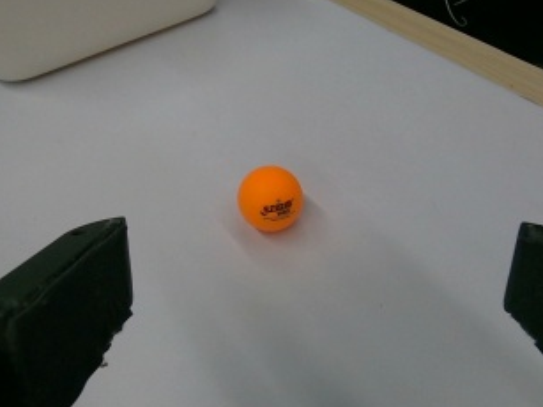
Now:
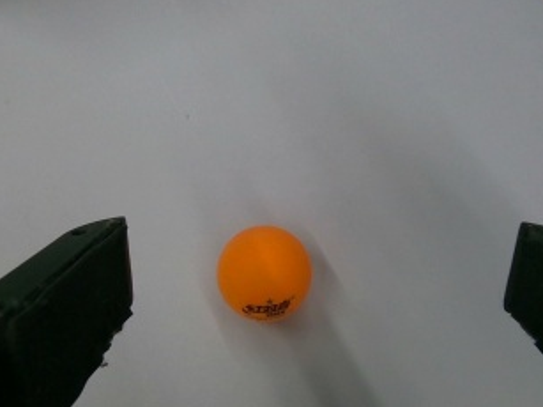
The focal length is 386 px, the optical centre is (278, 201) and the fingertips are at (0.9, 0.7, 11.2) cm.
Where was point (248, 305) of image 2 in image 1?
[264, 206]
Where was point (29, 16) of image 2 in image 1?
[67, 91]
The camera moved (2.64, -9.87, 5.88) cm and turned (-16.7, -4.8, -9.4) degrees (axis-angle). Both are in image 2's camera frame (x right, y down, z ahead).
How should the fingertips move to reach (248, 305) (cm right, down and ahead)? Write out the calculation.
Match in image 1: (264, 206)
Lens distortion: small
Without the rotation = (264, 206) rotated by (16.7, 4.8, 9.4) degrees = (305, 91)
Disparity in y = 91 - 305 = -214 px
Pixels from centre = 91 - 201 = -110 px
Depth = (focal length * move down - pixels from centre * move ahead) / disparity = (386 * (-9.87) - (-110) * 5.88) / (-214) = (-3809.82 - (-646.8)) / (-214) = -3163.02 / (-214) = 14.8 cm
Right of the camera = (x - centre x) * depth / focal length = (248 - 278) * 14.8 / 386 = -1.2 cm
Down from the camera = (y - centre y) * depth / focal length = (305 - 201) * 14.8 / 386 = 4.0 cm
From the fingertips = (right, down, depth) - fingertips = (-1.2, 4.0, 14.8) - (0.9, 0.7, 11.2) = (-2.1, 3.3, 3.6) cm
Would closing now pinch that exact spot? no
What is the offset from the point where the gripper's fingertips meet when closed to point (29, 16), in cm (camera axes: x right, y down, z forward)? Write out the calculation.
Match in image 1: (67, 91)
Lens distortion: small
Without the rotation = (67, 91) rotated by (16.7, 4.8, 9.4) degrees = (112, -74)
Disparity in y = -74 - 16 = -90 px
Pixels from centre = -74 - 201 = -275 px
Depth = (focal length * move down - pixels from centre * move ahead) / disparity = (386 * (-9.87) - (-275) * 5.88) / (-90) = (-3809.82 - (-1617)) / (-90) = -2192.82 / (-90) = 24.4 cm
Right of the camera: about -16.0 cm
Down from the camera: about -11.8 cm
From the fingertips = (right, down, depth) - fingertips = (-16.0, -11.8, 24.4) - (0.9, 0.7, 11.2) = (-16.9, -12.5, 13.2) cm
Would closing now pinch that exact spot? no
